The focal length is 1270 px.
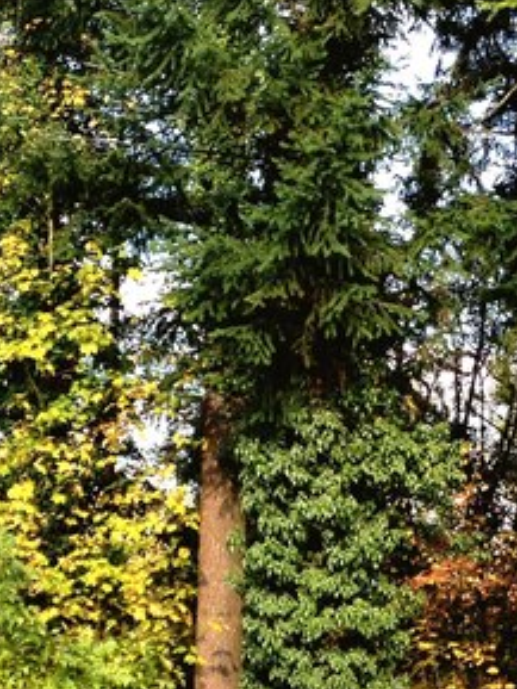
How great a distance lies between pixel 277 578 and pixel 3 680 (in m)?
3.99

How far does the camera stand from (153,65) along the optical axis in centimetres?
1146

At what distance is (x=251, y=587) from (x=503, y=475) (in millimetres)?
7414

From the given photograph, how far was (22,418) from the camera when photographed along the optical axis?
515 inches

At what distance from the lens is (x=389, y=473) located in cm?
1150

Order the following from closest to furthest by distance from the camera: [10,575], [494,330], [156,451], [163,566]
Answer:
[10,575] → [163,566] → [156,451] → [494,330]

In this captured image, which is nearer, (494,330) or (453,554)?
(453,554)

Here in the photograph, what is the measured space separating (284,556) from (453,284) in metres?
3.02

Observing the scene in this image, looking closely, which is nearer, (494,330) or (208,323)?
(208,323)

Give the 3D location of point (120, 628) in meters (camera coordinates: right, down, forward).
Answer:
(-1.17, 2.40, 10.61)

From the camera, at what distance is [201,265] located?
10.9m

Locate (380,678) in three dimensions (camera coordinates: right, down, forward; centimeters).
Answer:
(110, 302, 1135)

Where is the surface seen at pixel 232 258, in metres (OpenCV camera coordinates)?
(-0.22, -0.71, 10.72)

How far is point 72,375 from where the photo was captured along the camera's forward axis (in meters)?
13.1

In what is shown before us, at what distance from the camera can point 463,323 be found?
13.4 metres

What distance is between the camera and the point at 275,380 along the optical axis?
11.7m

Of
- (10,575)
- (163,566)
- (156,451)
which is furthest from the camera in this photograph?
(156,451)

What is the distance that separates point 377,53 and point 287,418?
3.53 metres

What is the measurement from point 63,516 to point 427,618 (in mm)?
5098

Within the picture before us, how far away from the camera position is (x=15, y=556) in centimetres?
887

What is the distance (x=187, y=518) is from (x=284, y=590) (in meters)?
1.13

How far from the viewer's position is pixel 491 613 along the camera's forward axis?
1564 cm

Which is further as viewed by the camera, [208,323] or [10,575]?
[208,323]
